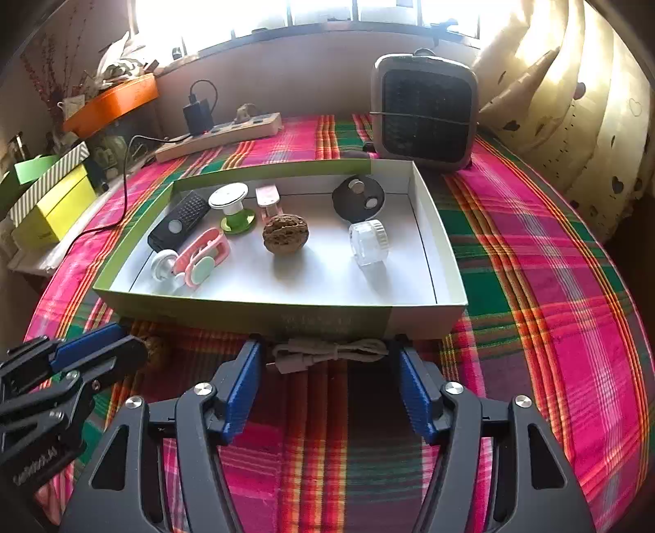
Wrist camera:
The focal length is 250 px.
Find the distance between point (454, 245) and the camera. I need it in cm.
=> About 17.6 cm.
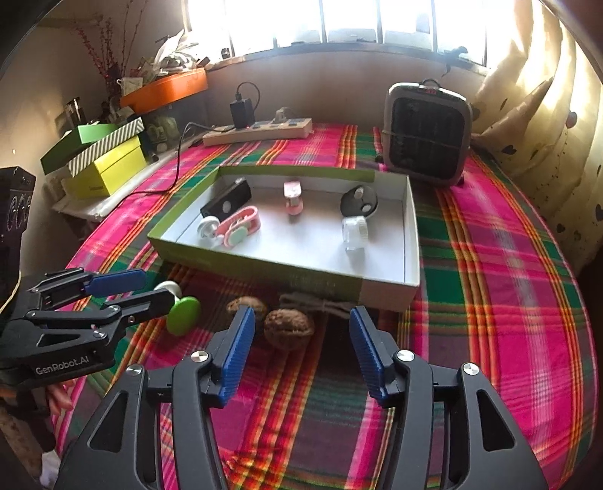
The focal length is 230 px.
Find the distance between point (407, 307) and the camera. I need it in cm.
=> About 14.9 cm.
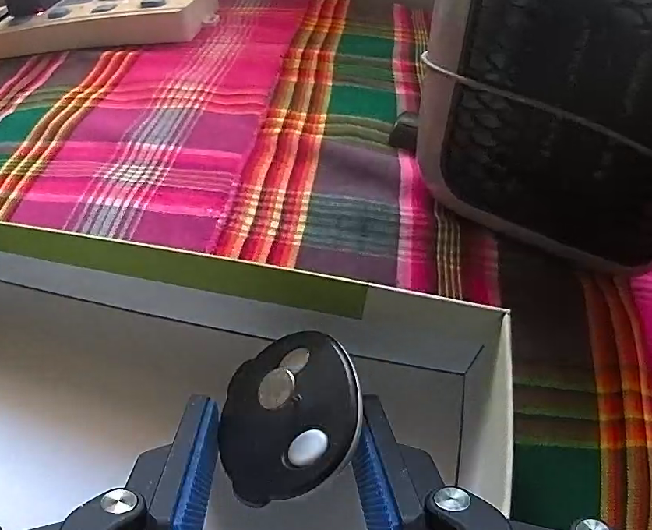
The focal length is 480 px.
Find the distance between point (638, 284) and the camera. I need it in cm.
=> About 17.7 cm.
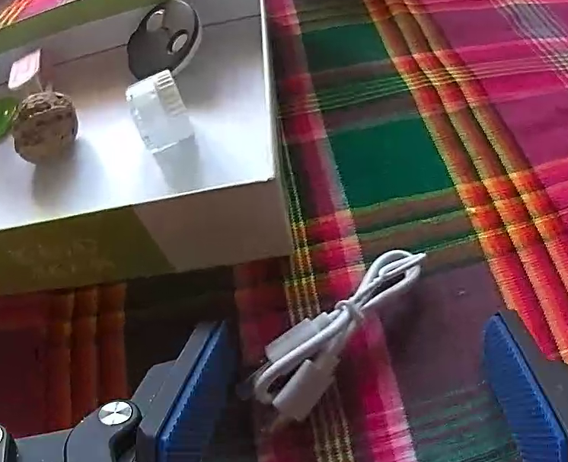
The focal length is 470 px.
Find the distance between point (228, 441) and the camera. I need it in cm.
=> About 11.4 cm.
